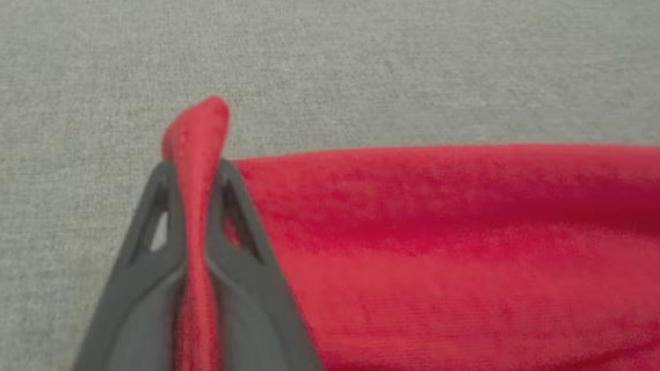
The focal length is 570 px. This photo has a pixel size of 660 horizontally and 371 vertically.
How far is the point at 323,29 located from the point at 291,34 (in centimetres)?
1.5

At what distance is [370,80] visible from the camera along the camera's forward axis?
0.22 meters

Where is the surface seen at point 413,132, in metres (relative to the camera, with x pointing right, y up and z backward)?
(0.027, 0.018, -0.200)

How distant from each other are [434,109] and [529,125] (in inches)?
1.24

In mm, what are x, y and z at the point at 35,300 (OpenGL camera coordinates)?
(-73, -30, -135)

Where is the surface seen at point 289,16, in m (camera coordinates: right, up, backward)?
(-0.018, 0.077, -0.256)

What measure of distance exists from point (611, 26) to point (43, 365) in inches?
10.45

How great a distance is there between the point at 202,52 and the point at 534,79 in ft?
0.42

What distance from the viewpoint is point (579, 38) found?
0.26 meters

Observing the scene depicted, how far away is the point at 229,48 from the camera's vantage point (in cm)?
22.9

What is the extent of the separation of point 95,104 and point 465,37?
6.17 inches

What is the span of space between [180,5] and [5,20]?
0.08 m

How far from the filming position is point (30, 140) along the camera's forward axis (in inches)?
6.81

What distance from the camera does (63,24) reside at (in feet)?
0.75

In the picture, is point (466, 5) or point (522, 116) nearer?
point (522, 116)

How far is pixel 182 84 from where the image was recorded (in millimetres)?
206

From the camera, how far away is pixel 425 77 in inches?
8.92

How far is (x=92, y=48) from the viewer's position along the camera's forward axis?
219 millimetres

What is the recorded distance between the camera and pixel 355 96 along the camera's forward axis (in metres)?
0.21
